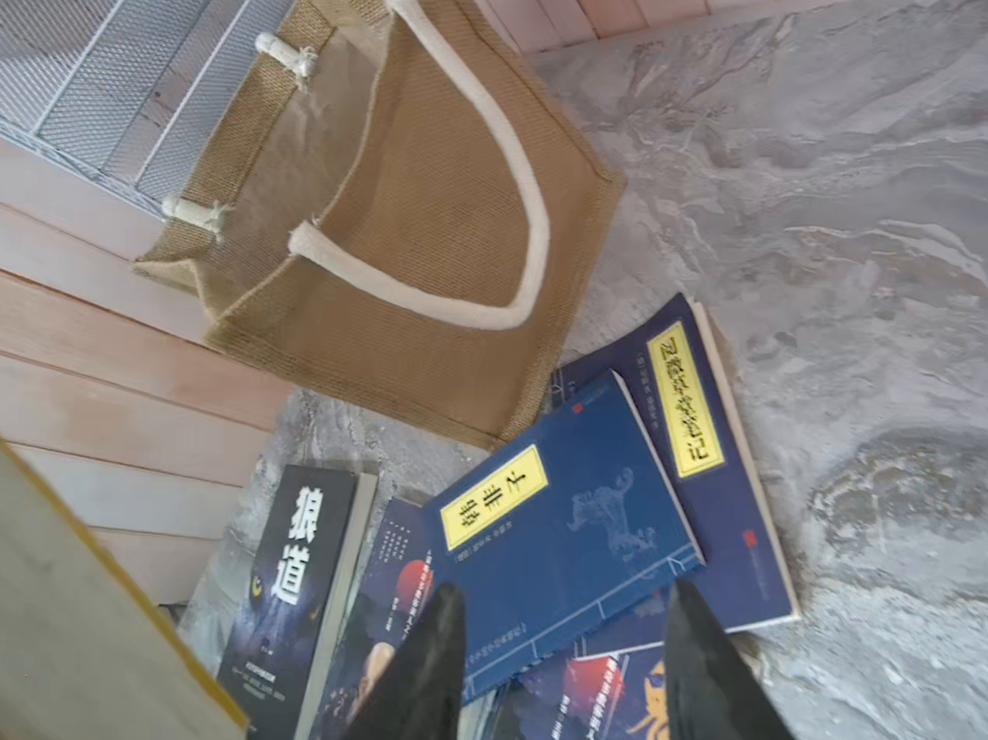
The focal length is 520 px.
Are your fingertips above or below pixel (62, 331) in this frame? The fingertips appear below pixel (62, 331) in the frame.
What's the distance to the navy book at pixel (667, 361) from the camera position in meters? About 0.359 m.
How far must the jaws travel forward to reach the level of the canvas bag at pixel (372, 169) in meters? Looks like 0.203 m.
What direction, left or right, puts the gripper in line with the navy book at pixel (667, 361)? I'd say right.
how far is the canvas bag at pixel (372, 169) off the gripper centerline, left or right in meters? 0.101 m left to line up with the canvas bag at pixel (372, 169).
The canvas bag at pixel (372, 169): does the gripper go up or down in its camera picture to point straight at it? Up, in the camera frame.
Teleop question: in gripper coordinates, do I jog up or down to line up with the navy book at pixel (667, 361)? In the gripper's own frame, the vertical direction toward the navy book at pixel (667, 361) is down.
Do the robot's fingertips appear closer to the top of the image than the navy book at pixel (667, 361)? No.
